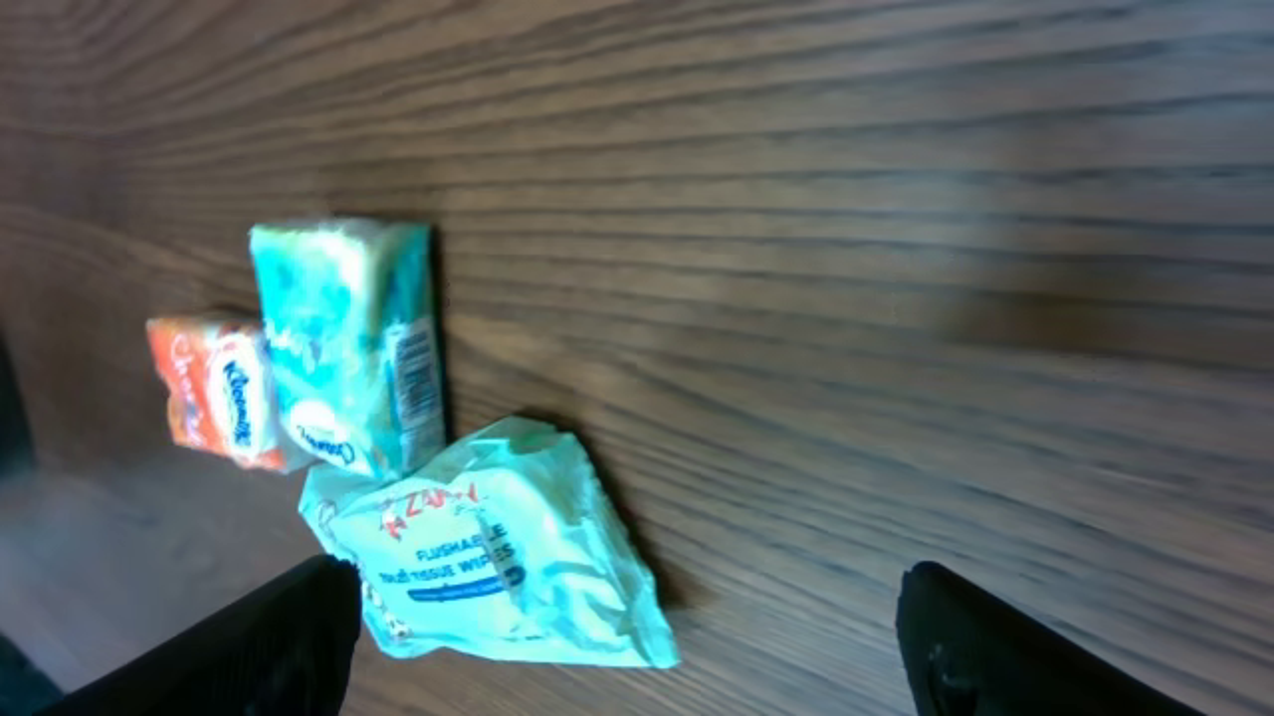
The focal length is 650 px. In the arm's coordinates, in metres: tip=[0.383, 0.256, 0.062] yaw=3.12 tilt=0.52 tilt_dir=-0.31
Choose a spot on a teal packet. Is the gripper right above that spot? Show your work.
Teal packet: pixel (343, 267)
Where the gripper would land: (771, 431)
Offset right in the image ≈ -0.111 m
Offset up in the image ≈ 0.034 m
Image right, in the arm's axes = (cos(yaw), sin(yaw)) = (cos(3.12), sin(3.12)) = (-1.000, 0.022)
Image up, in the arm's axes = (-sin(yaw), cos(yaw)) = (-0.022, -1.000)
Move = offset right × image right + offset up × image up = -0.111 × (-1.000, 0.022) + 0.034 × (-0.022, -1.000) = (0.110, -0.036) m
Goal = tip + move = (0.383, 0.256) + (0.110, -0.036) = (0.493, 0.220) m
Distance to move = √(0.110² + (-0.036)²) = 0.116 m
Lined up (within 0.02 m)? 0.116 ≥ 0.02, so no
